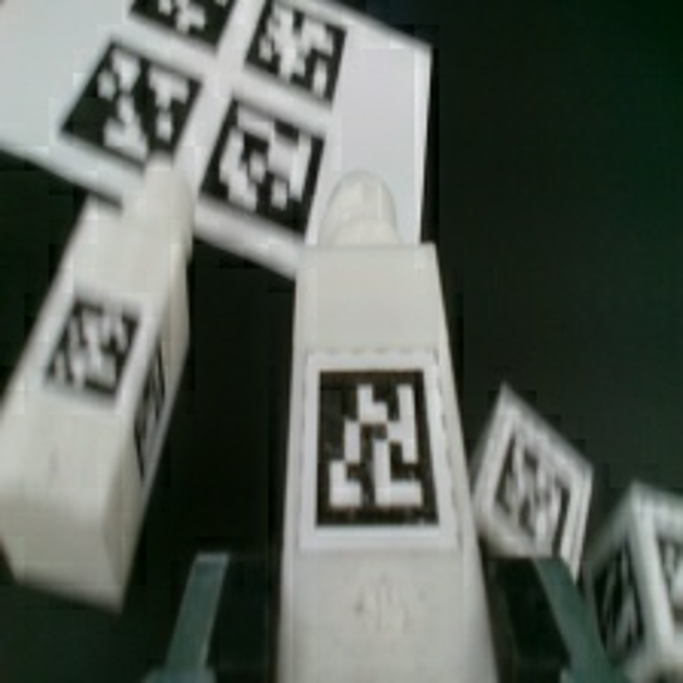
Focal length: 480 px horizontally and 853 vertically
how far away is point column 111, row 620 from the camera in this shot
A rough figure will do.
137 millimetres

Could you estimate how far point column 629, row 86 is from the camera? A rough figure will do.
322 millimetres

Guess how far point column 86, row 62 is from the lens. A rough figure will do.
228 millimetres

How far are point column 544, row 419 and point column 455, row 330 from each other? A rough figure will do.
40 millimetres

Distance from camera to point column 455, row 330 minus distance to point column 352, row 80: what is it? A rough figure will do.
-58 millimetres

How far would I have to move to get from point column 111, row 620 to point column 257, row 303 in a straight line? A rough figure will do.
81 millimetres

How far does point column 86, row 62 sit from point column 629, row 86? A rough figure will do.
325 millimetres

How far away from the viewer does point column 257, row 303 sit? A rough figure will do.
191 millimetres

